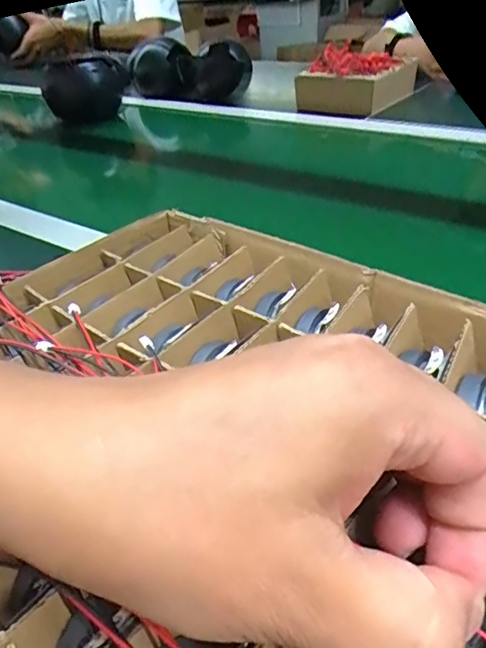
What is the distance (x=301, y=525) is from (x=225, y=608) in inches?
0.93

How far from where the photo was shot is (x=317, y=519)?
11.1 centimetres

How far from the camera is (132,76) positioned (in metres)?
0.85

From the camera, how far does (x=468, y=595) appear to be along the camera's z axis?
0.12 meters

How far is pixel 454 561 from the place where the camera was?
5.29 inches

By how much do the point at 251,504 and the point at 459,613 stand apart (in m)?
0.06

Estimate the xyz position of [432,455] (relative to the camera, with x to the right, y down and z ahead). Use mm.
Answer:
(46, 32, 121)

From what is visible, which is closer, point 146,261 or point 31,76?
point 146,261

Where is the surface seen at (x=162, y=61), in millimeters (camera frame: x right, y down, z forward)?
(-145, -474, 906)

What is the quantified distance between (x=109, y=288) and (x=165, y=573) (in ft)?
0.76

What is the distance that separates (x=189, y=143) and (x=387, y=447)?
0.87m

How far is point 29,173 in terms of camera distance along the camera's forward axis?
1188 millimetres

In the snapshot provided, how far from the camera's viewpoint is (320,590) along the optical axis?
0.351 feet

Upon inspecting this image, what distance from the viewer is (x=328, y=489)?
0.367 ft

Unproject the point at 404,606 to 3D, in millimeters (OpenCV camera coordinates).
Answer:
(36, 63, 111)

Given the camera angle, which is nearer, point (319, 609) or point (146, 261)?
point (319, 609)

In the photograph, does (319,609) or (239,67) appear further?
(239,67)

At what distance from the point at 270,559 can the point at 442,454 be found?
49mm

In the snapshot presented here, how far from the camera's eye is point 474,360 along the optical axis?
0.779 feet

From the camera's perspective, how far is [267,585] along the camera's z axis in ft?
0.35

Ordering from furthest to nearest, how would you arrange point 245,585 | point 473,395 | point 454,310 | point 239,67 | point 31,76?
point 239,67 > point 31,76 > point 454,310 > point 473,395 > point 245,585

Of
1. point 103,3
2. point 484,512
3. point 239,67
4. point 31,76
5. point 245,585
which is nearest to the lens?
point 245,585

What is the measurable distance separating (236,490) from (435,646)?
0.06 m
